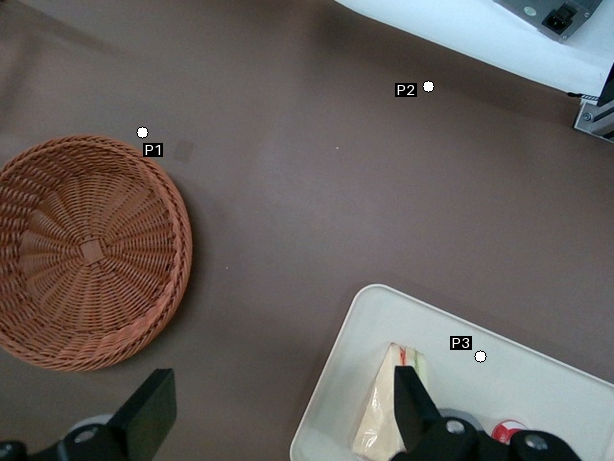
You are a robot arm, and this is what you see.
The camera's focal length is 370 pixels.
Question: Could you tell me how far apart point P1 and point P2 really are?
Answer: 16.1 in

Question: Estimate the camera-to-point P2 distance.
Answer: 20.4 in

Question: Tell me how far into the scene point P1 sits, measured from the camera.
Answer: 20.8 in

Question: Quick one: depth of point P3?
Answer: 18.9 in

